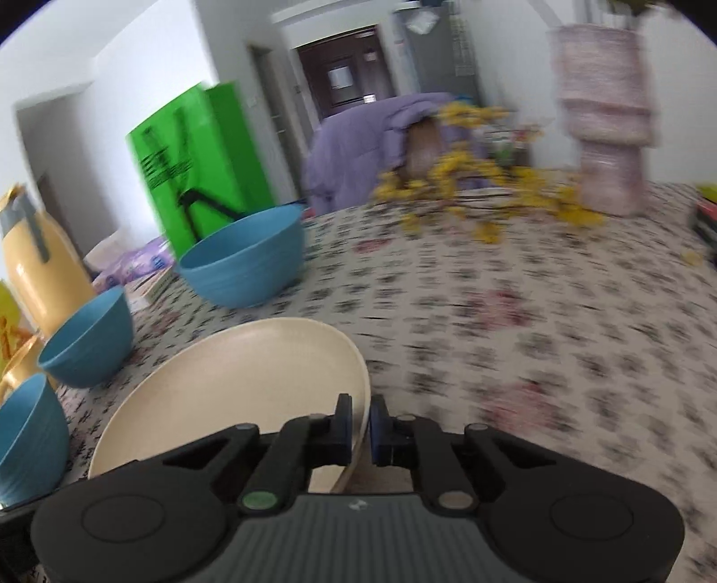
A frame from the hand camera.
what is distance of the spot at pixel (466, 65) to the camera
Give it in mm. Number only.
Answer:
2020
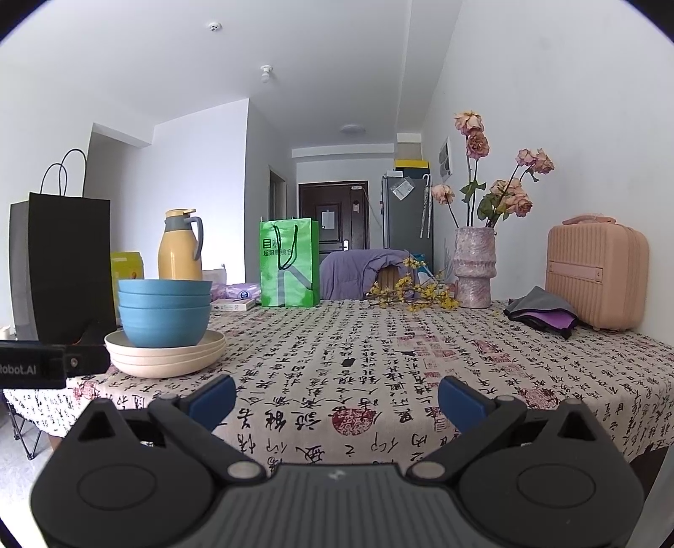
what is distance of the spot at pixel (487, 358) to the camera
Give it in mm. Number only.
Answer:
445
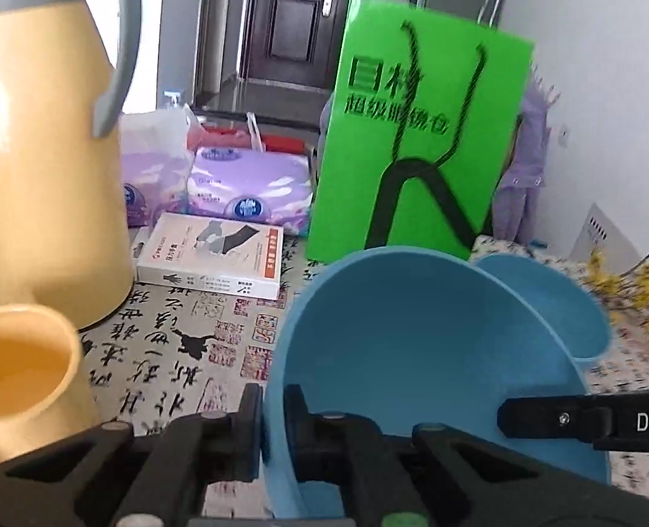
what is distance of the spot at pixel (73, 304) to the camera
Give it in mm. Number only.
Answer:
311
